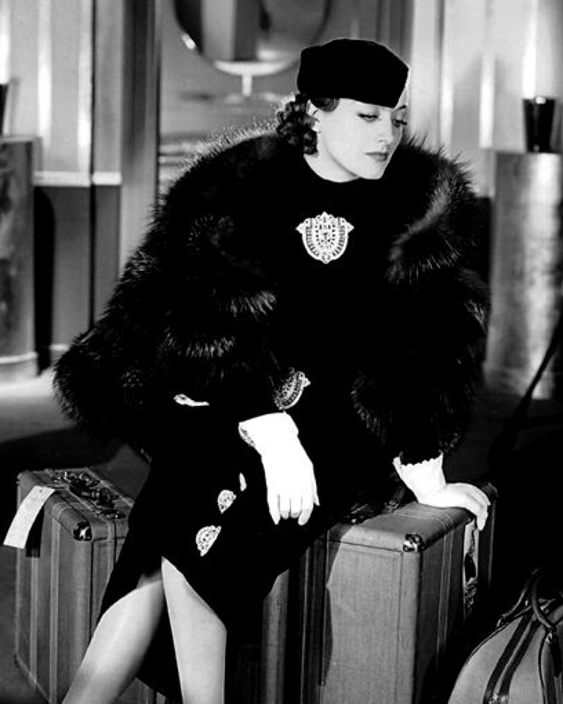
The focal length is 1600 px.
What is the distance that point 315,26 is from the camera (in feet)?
24.3

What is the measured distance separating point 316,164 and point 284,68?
15.9ft

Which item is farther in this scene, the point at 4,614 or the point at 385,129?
the point at 4,614

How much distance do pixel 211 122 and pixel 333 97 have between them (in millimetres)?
4778

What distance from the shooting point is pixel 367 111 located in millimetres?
2649

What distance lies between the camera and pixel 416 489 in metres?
2.84

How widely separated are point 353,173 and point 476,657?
0.83 metres

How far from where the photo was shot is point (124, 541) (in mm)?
2714

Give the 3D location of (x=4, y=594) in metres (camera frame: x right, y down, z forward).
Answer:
(-0.67, 0.58, 3.85)

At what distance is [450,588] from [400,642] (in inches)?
7.0

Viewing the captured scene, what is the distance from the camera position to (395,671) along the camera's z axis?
8.97 ft

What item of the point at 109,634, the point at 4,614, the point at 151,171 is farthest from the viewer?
the point at 151,171

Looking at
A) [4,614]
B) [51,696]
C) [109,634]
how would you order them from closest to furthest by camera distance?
[109,634] → [51,696] → [4,614]

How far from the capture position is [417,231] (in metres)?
2.71

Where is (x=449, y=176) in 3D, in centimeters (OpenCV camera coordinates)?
(29, -30, 279)

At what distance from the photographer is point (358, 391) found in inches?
106

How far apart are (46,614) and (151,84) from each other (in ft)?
12.9

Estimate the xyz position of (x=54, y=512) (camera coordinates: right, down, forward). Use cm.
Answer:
(-43, 30, 303)

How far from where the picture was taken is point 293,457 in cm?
255

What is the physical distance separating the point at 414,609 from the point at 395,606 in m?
0.03

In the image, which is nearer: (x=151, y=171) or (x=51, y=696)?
(x=51, y=696)

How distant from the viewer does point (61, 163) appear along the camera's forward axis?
6.70 m

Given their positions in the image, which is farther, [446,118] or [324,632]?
[446,118]
